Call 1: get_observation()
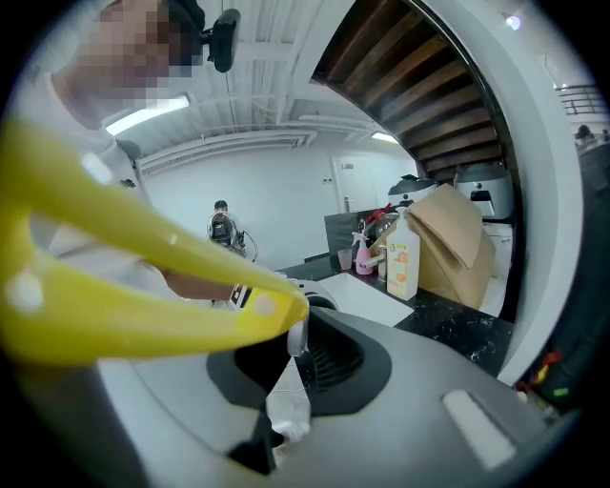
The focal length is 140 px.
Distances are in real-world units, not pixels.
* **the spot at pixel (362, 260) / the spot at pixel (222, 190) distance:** 2.50m
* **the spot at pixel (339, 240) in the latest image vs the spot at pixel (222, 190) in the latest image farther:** the spot at pixel (222, 190) in the latest image
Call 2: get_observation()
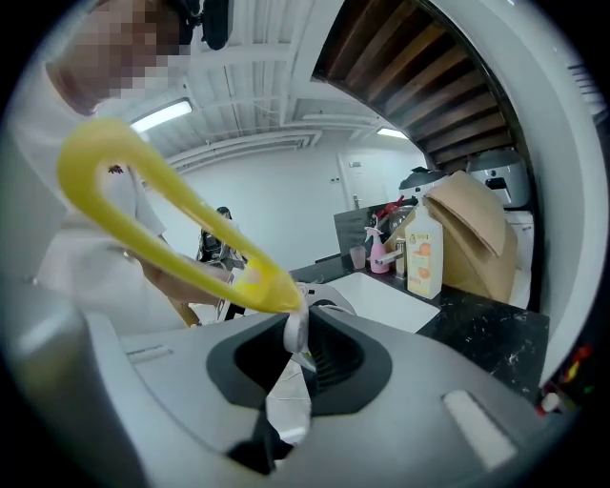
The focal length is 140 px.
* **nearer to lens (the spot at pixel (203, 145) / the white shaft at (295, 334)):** the white shaft at (295, 334)
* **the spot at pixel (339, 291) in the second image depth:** 0.56m
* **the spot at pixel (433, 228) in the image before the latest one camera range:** 0.34m
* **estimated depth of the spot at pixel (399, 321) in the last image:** 0.31m
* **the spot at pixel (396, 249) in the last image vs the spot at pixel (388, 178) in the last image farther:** the spot at pixel (388, 178) in the last image
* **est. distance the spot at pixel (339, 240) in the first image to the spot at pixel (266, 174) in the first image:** 1.94m
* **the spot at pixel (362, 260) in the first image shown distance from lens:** 0.68m
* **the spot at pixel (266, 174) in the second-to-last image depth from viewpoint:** 2.41m
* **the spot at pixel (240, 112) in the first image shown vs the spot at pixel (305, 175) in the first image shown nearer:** the spot at pixel (240, 112) in the first image shown
